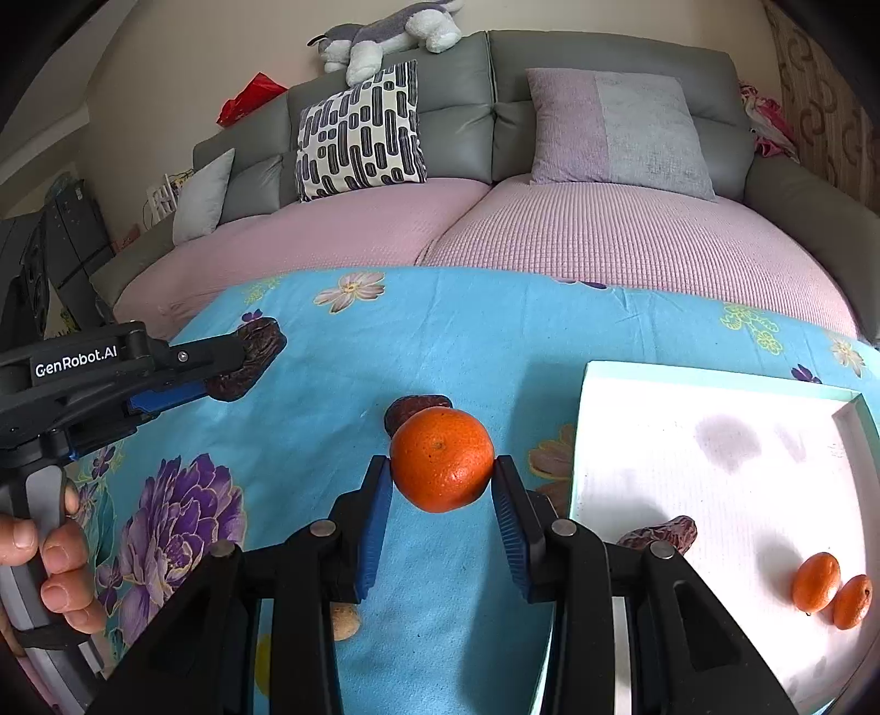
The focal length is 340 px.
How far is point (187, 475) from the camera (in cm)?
21.3
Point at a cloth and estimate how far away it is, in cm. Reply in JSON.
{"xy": [494, 341], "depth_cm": 26.2}
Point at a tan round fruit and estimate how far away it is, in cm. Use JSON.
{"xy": [344, 624], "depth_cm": 12.2}
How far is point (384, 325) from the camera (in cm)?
30.3
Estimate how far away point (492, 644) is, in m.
0.119
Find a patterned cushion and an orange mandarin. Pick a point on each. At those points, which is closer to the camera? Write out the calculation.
Patterned cushion: pixel (360, 135), depth ≈ 65.7 cm
Orange mandarin: pixel (443, 462), depth ≈ 10.5 cm
Compare the depths: 10.5 < 65.7
Closer to the camera: orange mandarin
